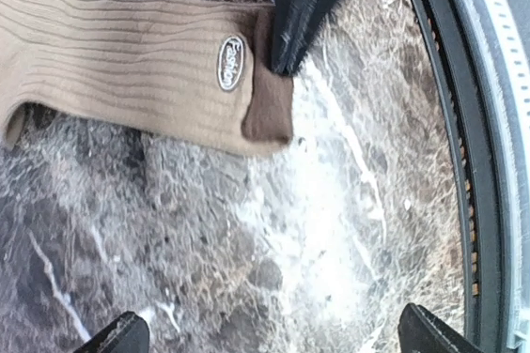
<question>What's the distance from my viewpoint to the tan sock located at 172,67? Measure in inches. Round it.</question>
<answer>6</answer>
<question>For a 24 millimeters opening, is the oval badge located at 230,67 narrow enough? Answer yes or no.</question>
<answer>yes</answer>
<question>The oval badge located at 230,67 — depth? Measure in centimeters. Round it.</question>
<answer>15</answer>
